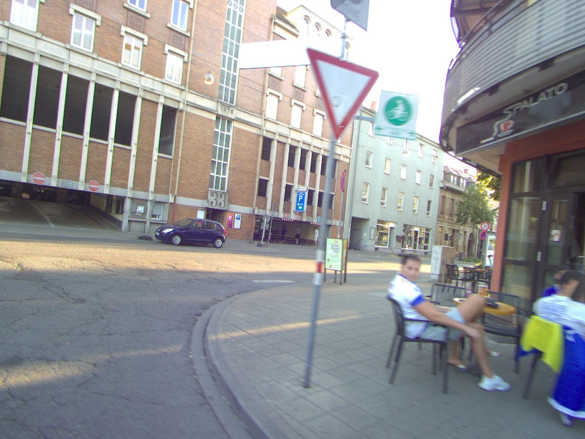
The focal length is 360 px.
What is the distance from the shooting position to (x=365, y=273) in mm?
15375

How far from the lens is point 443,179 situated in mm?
48848

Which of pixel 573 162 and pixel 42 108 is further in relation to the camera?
pixel 42 108

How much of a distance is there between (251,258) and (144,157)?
36.7 feet

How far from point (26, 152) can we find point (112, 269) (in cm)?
1361

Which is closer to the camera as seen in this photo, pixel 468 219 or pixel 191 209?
pixel 191 209

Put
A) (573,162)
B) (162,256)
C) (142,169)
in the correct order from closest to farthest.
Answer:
(573,162) < (162,256) < (142,169)

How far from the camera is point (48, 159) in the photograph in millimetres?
18411

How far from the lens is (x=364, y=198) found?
120 ft

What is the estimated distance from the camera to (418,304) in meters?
3.56

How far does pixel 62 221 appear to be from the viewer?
69.7ft

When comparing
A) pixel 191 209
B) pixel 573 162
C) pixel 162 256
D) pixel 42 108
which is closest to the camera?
pixel 573 162

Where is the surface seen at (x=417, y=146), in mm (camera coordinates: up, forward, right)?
(665, 3491, 1174)

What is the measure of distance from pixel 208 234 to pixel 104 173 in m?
6.93

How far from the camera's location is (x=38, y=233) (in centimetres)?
1614

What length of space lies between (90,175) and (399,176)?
1218 inches

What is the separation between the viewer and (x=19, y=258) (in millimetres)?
8176

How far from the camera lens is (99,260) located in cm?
944

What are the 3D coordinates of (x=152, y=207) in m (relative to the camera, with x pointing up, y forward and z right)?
(0.63, 19.78, -7.83)

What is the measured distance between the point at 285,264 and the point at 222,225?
12040 millimetres

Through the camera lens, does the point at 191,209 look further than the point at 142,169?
Yes

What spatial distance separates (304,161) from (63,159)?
2226 cm

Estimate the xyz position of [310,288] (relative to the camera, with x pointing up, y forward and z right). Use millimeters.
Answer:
(-1694, 9260, 444)
